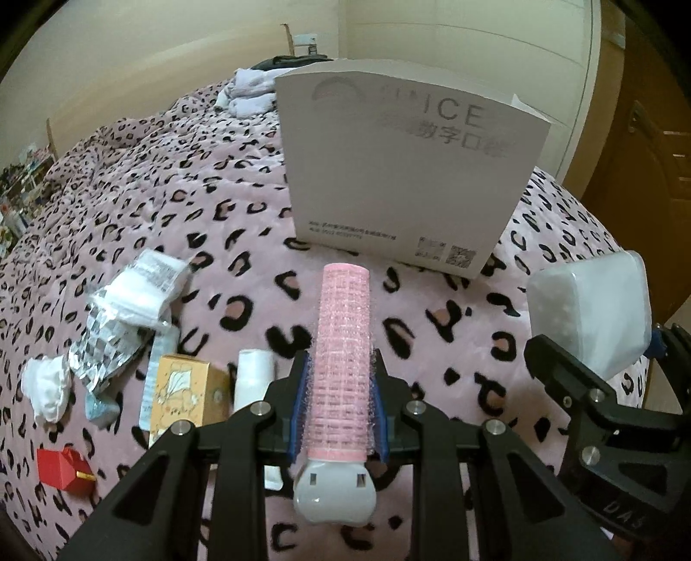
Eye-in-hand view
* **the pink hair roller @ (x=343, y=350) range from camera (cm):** 9.7
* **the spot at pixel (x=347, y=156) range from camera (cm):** 18.7
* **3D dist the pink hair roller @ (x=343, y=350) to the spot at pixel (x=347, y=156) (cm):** 15.4
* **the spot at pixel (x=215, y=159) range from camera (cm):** 46.0
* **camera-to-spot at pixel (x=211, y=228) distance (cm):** 31.6
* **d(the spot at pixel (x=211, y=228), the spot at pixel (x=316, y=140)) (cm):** 20.5
